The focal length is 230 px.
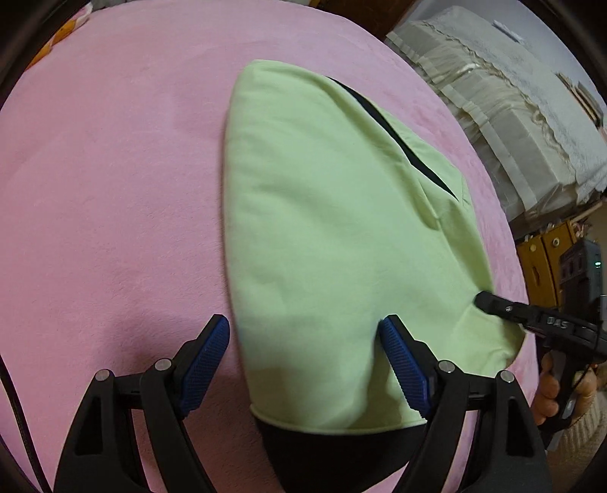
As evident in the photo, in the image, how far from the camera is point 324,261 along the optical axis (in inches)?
4.76

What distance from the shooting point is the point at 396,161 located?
17.6cm

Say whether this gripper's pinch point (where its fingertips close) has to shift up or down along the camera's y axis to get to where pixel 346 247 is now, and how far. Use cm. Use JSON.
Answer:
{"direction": "up", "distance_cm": 4.0}

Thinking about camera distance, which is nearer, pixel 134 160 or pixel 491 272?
pixel 134 160

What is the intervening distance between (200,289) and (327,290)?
6.3cm

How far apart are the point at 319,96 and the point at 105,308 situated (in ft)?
0.725

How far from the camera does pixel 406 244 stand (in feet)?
0.501

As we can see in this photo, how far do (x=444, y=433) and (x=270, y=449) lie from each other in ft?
0.301

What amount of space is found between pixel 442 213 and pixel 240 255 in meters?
0.180

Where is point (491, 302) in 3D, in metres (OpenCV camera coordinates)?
(0.191, 0.045, 0.176)

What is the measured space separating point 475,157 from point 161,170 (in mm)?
568

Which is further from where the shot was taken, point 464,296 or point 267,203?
point 464,296

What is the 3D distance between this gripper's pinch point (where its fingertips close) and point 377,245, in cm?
6.3

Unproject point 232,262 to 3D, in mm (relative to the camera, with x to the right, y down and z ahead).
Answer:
(-35, 3, 114)

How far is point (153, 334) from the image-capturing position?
0.297 ft

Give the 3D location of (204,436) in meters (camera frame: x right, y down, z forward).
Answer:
(-0.047, 0.086, 0.081)

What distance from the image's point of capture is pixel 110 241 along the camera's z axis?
0.094 m

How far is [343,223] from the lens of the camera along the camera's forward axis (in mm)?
133

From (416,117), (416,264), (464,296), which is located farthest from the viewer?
(416,117)

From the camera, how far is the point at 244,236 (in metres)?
0.116

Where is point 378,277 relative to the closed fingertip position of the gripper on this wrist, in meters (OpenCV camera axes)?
(0.045, -0.023, 0.001)

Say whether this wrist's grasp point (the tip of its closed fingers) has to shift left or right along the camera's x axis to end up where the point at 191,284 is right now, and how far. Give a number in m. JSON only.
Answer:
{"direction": "left", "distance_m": 0.055}

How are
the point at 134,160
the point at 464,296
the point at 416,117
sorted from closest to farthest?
the point at 134,160 < the point at 464,296 < the point at 416,117

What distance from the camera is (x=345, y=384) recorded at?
0.103 m

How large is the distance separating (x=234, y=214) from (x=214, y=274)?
0.110 ft

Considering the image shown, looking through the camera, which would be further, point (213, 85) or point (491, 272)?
point (491, 272)

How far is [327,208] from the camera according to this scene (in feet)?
0.433
